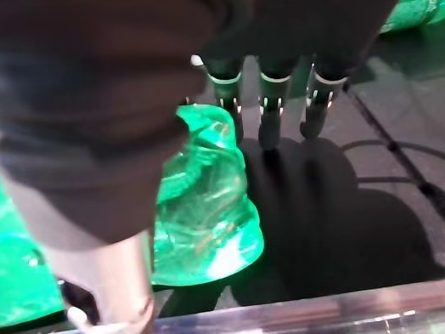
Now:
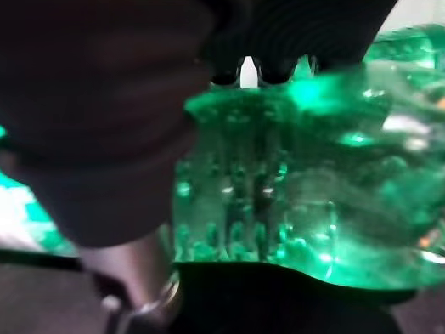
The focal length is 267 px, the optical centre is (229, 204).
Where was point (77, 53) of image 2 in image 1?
on the gripper
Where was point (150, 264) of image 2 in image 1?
on the gripper
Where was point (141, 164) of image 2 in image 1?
on the gripper
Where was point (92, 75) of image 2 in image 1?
on the gripper
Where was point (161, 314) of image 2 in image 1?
on the gripper
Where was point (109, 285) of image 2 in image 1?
on the gripper
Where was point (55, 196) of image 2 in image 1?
on the gripper
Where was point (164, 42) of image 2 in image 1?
on the gripper
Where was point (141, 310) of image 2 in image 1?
on the gripper
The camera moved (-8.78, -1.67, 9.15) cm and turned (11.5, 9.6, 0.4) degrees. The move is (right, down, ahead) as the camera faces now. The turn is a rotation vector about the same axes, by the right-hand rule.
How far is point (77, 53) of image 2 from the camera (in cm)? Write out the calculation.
Same point in image 1: it moves with the camera, so can't triangulate
Estimated depth ≈ 3.9 cm
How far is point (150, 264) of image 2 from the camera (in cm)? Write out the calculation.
Same point in image 1: it moves with the camera, so can't triangulate
Estimated depth ≈ 8.1 cm
